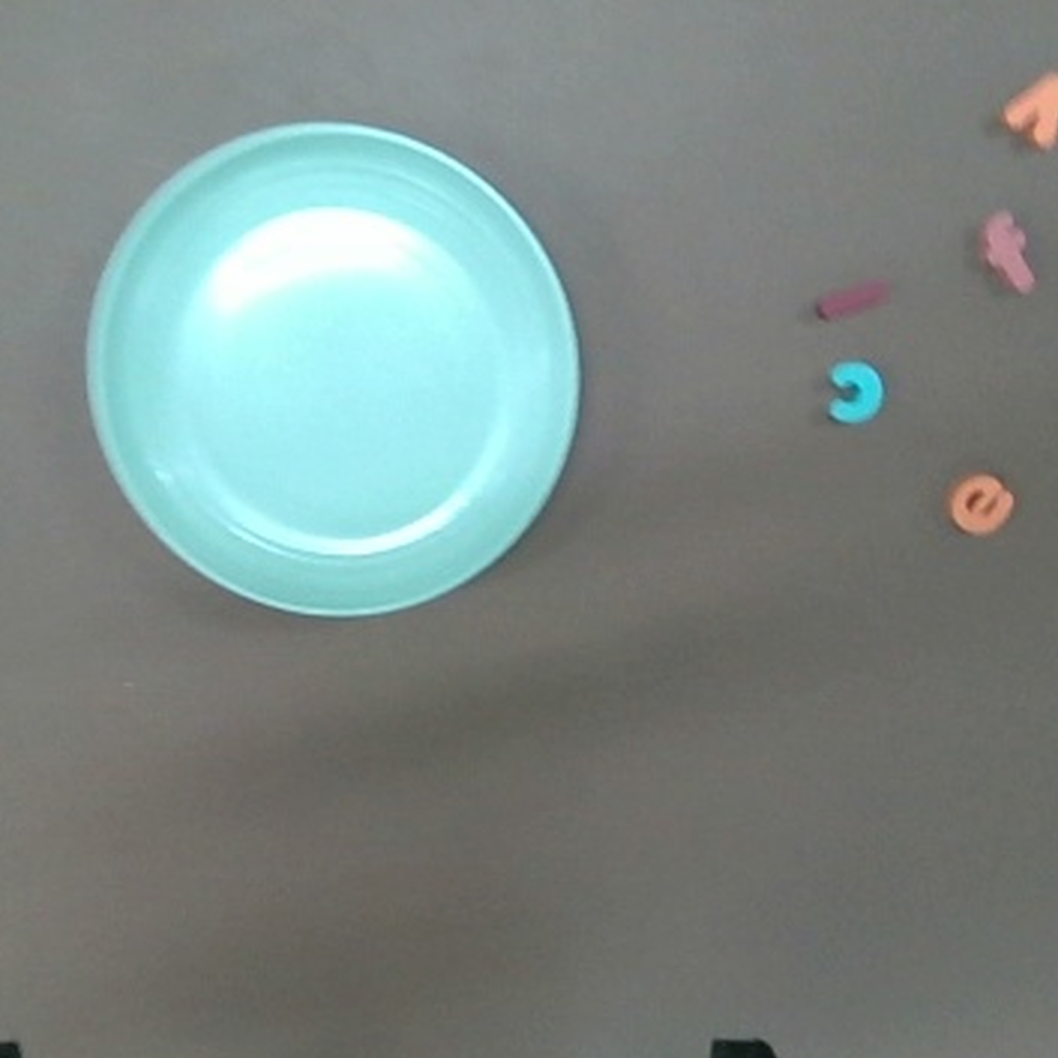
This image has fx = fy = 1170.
- the green plate depth estimate: 0.491 m.
- estimated width of the green plate: 0.198 m.
